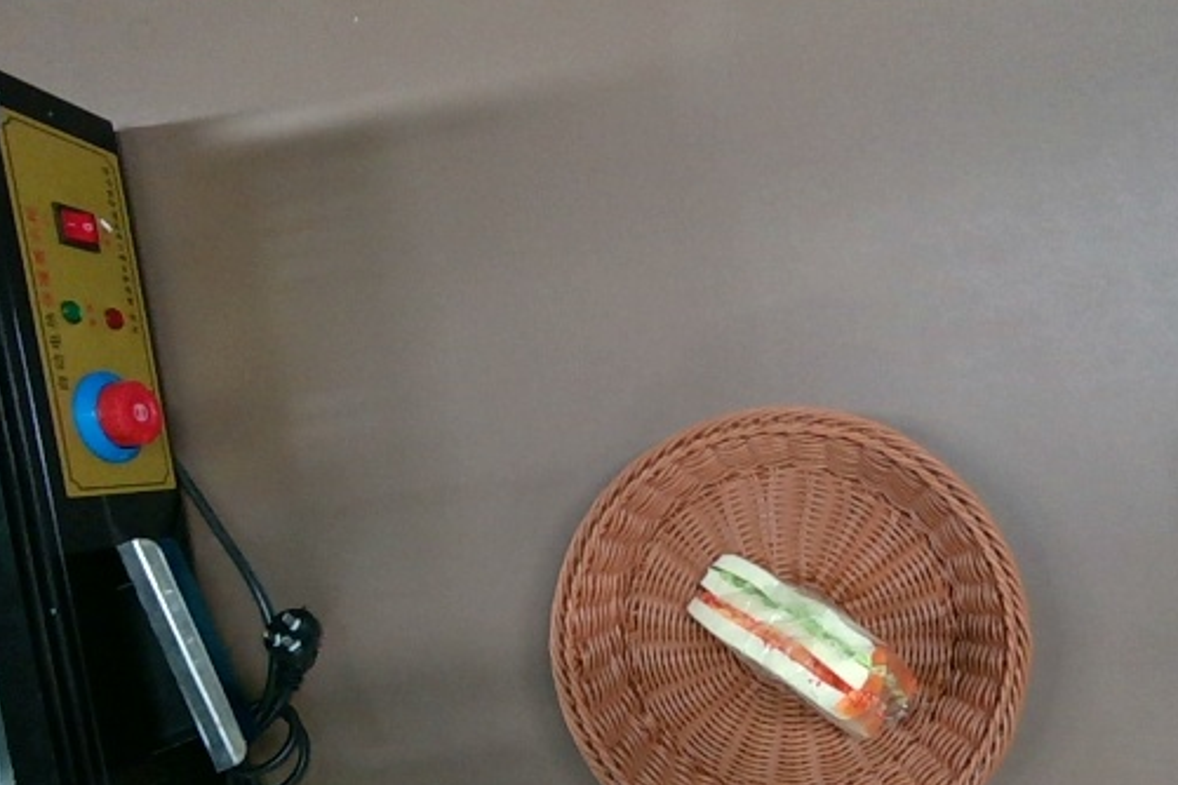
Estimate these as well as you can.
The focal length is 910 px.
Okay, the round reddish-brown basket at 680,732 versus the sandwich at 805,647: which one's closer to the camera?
the sandwich

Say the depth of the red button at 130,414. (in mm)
~582 mm

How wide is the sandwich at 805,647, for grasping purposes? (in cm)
~5.0 cm

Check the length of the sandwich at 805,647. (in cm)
~15.1 cm

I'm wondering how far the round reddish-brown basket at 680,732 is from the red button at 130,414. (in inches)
~16.2 in

